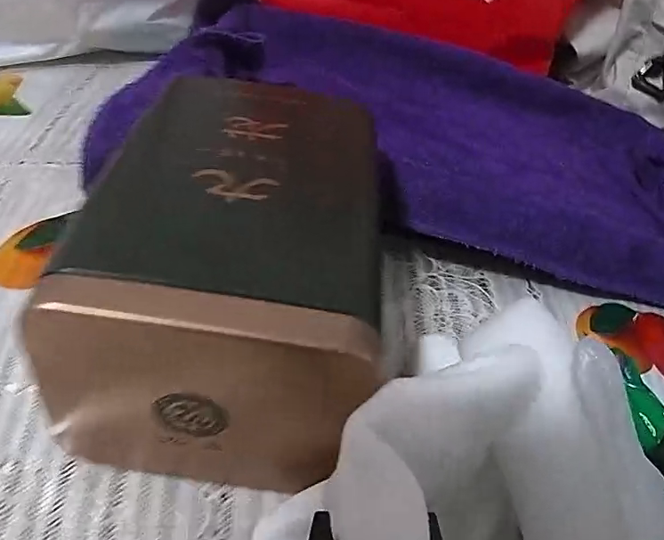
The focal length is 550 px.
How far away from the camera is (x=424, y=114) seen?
34.4 centimetres

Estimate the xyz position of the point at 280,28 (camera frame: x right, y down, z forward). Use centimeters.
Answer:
(-3.7, -17.1, 35.7)

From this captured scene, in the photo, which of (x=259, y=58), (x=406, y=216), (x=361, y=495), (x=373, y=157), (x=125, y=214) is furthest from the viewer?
(x=259, y=58)

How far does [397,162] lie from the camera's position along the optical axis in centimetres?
21.3

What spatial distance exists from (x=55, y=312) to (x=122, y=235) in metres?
0.024

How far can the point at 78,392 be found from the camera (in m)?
0.115

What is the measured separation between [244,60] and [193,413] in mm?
233

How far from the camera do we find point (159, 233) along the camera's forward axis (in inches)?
4.65

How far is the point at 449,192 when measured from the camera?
8.44 inches

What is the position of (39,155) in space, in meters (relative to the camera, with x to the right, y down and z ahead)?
(-0.143, -0.063, 0.240)

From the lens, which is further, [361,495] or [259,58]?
[259,58]

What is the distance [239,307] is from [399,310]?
0.356ft

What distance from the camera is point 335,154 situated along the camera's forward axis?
0.158 metres

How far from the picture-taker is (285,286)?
113 mm

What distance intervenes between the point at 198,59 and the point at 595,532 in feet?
0.845

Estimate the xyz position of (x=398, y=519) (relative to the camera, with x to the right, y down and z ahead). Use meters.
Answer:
(0.012, 0.047, 0.095)

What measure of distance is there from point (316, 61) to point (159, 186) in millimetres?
260

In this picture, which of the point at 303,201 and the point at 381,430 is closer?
the point at 381,430

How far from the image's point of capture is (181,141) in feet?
0.490

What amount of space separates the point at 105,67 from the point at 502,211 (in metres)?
0.265

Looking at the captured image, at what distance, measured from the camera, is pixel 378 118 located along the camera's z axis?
31.9cm

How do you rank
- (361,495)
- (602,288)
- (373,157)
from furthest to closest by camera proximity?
1. (602,288)
2. (373,157)
3. (361,495)

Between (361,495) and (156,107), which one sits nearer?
(361,495)
